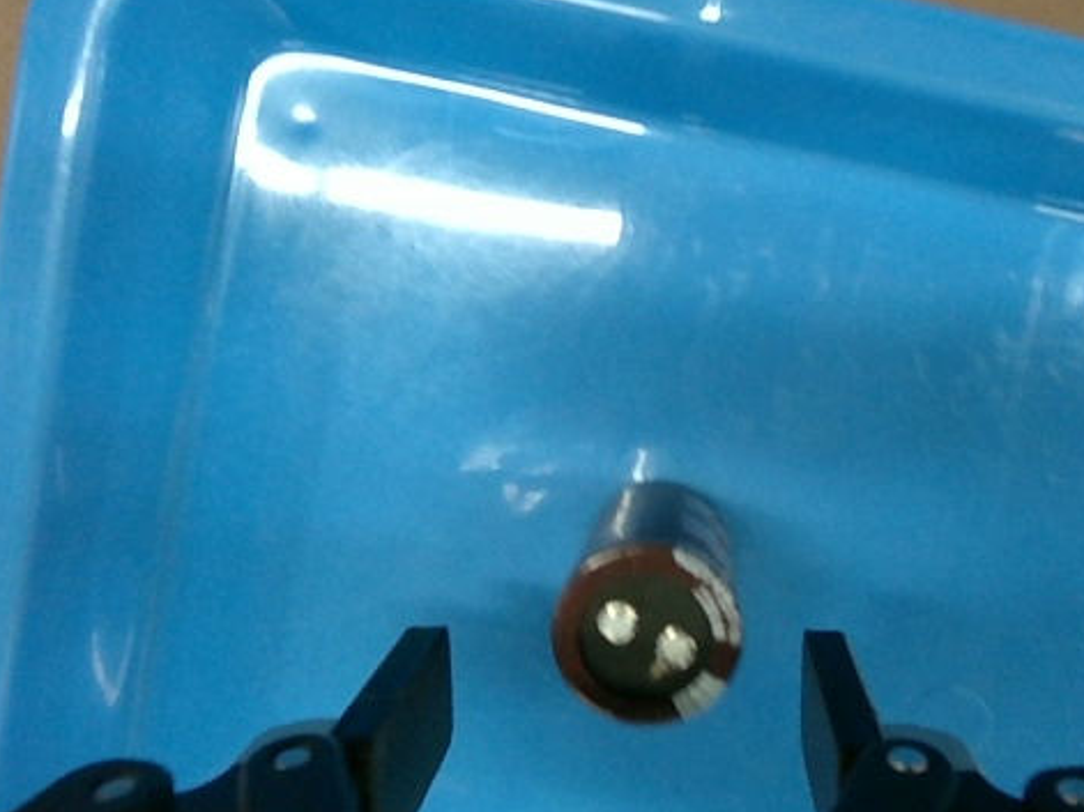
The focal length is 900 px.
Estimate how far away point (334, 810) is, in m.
0.099
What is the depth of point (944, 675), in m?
0.188
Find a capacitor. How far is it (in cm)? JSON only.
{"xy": [654, 599], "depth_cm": 14.2}
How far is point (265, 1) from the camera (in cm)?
16.4
